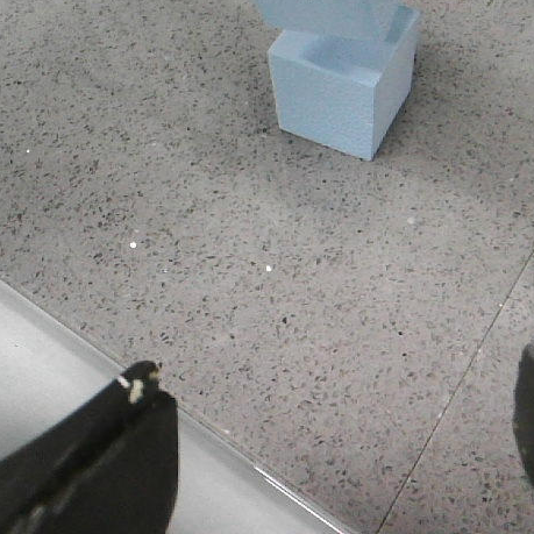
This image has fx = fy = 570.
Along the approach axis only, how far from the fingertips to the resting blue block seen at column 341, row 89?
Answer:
0.196 metres.
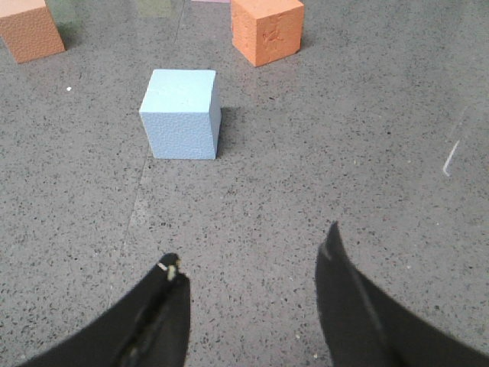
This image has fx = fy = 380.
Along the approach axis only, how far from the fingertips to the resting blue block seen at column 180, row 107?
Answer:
0.221 metres.
